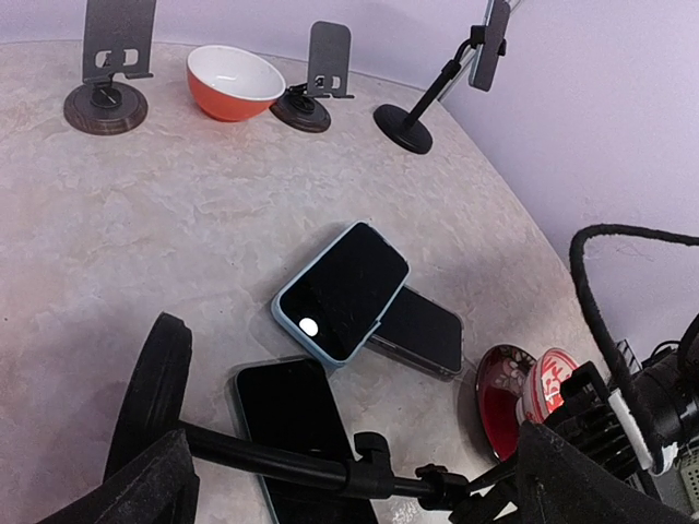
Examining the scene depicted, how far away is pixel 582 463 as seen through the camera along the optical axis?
6.6 centimetres

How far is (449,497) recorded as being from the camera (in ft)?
0.698

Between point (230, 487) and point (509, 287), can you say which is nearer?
point (230, 487)

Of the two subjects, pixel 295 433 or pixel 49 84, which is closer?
pixel 295 433

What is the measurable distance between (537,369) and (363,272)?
0.194 m

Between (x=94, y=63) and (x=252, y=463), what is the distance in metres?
0.344

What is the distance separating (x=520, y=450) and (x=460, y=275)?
1.260 feet

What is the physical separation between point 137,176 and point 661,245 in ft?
2.762

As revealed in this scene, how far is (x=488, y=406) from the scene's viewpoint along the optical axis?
1.146 feet

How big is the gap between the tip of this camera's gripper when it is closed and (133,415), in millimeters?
82

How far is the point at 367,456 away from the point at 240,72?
0.431 meters

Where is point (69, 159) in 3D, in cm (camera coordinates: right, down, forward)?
(-25.1, -9.2, 27.2)

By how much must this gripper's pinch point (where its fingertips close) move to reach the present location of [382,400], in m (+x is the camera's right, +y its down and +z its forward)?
(0.025, 0.063, 0.211)

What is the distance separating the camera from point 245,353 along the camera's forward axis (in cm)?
26.9

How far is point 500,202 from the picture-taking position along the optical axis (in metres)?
0.669

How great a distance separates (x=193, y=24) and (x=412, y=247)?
1.509 ft

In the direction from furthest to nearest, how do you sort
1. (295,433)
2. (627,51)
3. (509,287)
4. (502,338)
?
(627,51), (509,287), (502,338), (295,433)

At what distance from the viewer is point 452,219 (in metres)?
0.534

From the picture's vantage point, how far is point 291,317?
281 millimetres

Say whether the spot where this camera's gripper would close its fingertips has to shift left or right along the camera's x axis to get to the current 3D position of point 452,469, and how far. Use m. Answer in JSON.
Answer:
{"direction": "right", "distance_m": 0.088}

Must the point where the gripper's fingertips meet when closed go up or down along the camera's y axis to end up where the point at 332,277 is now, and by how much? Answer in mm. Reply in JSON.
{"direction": "up", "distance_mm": 38}

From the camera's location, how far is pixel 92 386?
0.197 meters

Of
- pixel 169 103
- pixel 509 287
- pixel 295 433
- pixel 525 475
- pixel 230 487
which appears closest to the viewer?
pixel 525 475

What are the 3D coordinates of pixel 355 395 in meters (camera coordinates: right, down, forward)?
(0.004, 0.106, 0.295)

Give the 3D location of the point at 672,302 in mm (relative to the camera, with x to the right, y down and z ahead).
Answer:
(634, 79, 573)

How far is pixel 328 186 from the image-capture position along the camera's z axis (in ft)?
1.422
